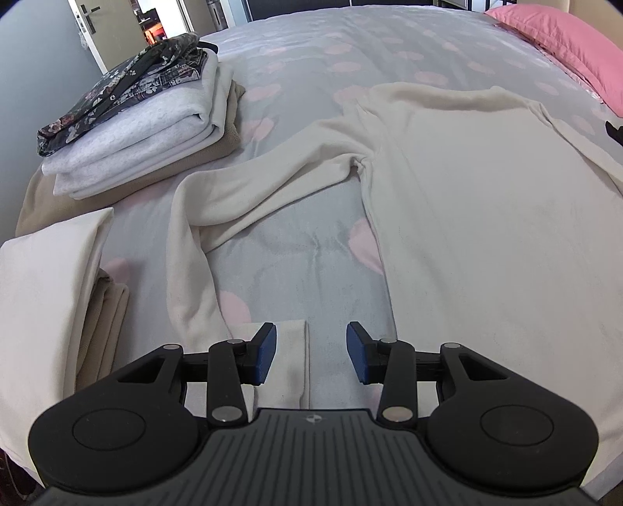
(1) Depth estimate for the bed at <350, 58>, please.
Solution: ~54.8 cm.
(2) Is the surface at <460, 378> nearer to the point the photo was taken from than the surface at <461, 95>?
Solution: Yes.
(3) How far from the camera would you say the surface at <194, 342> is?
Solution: ~21.5 cm.
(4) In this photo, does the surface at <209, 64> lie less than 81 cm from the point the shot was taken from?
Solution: Yes.
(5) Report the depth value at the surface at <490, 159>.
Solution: ~31.4 cm.
